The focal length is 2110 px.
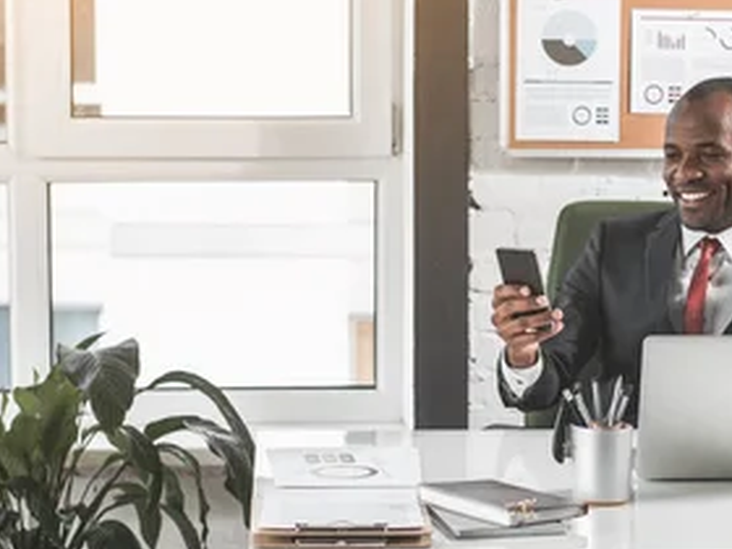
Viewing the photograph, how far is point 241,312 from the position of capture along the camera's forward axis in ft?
14.7

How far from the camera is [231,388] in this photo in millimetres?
4453

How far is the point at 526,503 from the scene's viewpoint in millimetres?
2699

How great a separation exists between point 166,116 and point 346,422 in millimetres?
742

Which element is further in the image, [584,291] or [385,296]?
[385,296]

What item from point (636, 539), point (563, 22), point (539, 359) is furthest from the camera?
point (563, 22)

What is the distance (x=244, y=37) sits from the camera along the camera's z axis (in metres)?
4.44

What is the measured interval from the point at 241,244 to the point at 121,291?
0.27 meters

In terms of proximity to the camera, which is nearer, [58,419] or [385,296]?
[58,419]

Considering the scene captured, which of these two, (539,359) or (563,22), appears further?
(563,22)

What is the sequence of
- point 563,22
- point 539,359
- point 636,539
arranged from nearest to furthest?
point 636,539
point 539,359
point 563,22

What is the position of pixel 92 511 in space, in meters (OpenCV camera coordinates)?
(-0.50, 0.43, 3.85)

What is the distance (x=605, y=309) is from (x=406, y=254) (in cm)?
90

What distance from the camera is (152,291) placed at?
4.46 metres

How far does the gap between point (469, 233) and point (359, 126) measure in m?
0.37

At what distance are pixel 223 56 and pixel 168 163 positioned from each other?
253mm

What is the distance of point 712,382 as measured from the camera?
2.76m

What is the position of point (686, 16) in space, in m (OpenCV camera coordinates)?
(0.63, -0.51, 4.16)

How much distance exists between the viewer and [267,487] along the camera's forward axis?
284cm

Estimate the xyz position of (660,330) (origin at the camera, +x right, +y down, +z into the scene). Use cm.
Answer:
(49, 9, 349)

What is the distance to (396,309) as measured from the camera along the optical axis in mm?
4448

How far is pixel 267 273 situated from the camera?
446cm

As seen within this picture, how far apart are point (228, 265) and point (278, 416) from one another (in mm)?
335
